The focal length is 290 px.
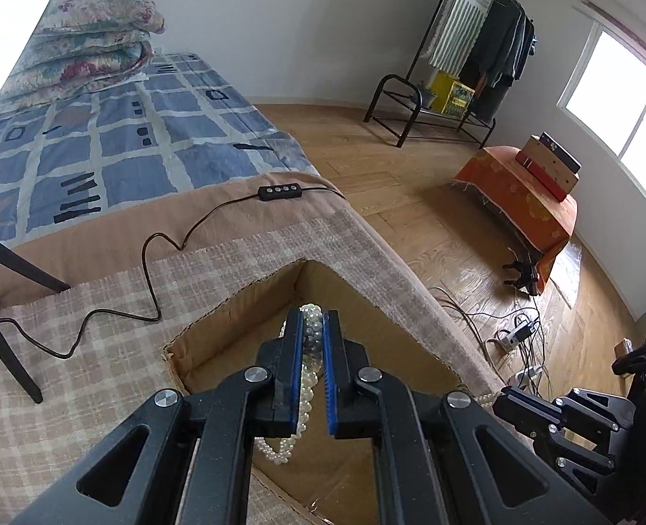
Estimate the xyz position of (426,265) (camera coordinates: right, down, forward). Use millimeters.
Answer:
(357, 12, 957)

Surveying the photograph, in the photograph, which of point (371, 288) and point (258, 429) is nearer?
point (258, 429)

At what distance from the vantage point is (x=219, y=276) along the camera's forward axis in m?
0.30

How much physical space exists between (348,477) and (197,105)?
77.7cm

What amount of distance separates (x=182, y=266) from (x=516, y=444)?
32.1cm

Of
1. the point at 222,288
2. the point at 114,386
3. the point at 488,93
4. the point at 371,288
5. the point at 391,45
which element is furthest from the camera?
the point at 488,93

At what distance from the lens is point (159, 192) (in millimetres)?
371

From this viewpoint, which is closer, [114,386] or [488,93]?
[114,386]

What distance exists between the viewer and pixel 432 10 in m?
1.39

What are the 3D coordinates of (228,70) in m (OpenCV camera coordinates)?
(-0.468, -0.959, 1.162)

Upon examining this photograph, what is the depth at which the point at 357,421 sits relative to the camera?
0.07 metres

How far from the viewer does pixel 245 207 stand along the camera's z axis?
0.38 meters

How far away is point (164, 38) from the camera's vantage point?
0.83m

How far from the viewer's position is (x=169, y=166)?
0.42m

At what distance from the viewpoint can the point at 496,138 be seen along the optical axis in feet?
7.69

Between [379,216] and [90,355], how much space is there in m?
0.99

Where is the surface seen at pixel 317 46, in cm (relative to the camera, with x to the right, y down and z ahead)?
(-1.7, -121.7, 130.6)

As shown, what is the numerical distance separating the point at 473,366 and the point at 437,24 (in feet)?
5.75

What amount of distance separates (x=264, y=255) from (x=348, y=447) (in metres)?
0.23

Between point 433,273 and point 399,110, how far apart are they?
1641 millimetres

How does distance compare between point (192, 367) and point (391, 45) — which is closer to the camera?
point (192, 367)

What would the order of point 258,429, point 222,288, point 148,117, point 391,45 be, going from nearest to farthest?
point 258,429 → point 222,288 → point 148,117 → point 391,45

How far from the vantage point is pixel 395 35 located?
1.47m
